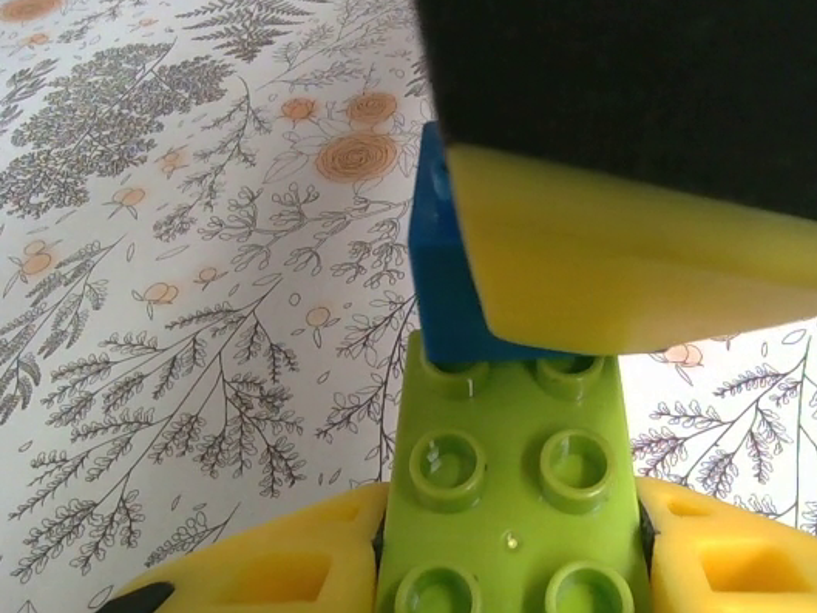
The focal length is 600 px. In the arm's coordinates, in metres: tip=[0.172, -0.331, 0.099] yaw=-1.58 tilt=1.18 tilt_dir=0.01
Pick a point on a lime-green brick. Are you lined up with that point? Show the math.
Lime-green brick: pixel (510, 493)
Where the gripper would land if lowered vertically: (511, 513)
Error right in the picture ≈ 0.001 m
Error up in the picture ≈ -0.006 m, after correcting for the viewing angle (in raw pixels, the point is above the landing spot)
Picture right, in the arm's axes = (cos(yaw), sin(yaw)) = (cos(-1.58), sin(-1.58)) = (-0.009, -1.000)
Picture up, in the arm's axes = (-sin(yaw), cos(yaw)) = (1.000, -0.009)
Move = error right × picture right + error up × picture up = 0.001 × (-0.009, -1.000) + (-0.006) × (1.000, -0.009) = (-0.006, -0.001) m
Target = tip + move = (0.172, -0.331) + (-0.006, -0.001) = (0.166, -0.332) m
Length of the move = √((-0.006)² + (-0.001)²) = 0.006 m
Lined up (within 0.02 m)? 0.006 < 0.02, so yes
